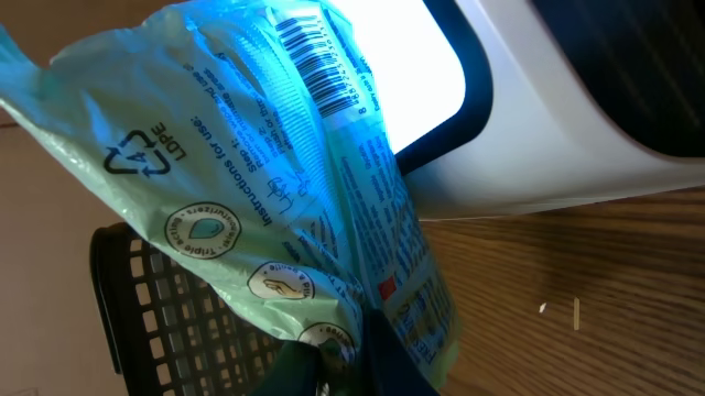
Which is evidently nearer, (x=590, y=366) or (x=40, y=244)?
(x=590, y=366)

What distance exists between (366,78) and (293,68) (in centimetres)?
2.0

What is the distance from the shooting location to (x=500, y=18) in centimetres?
5.8

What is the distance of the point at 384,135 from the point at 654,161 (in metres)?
0.058

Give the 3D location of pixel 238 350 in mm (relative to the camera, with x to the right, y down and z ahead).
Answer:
(-159, 221, 510)

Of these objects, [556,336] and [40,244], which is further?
[40,244]

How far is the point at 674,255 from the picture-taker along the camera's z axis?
10.0cm

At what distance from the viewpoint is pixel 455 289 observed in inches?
7.98

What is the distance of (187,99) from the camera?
7.5 cm

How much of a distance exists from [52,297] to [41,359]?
124mm

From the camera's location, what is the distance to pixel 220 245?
7.4 cm

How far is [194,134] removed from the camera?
7.4 cm

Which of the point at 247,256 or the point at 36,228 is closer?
the point at 247,256

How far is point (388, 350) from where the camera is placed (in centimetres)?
6.9

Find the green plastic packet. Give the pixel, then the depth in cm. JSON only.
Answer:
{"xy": [288, 187], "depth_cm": 8.0}

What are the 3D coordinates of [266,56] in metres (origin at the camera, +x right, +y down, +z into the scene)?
(-0.020, -0.034, 0.087)

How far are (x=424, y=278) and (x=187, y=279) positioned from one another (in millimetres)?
471

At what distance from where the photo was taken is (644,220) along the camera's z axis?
0.345ft
